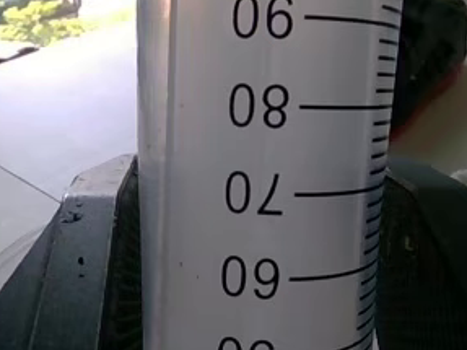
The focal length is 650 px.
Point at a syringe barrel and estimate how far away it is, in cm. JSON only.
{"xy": [259, 168], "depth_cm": 7.1}
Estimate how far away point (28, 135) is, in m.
0.494
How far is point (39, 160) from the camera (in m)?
0.453
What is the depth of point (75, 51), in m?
0.678
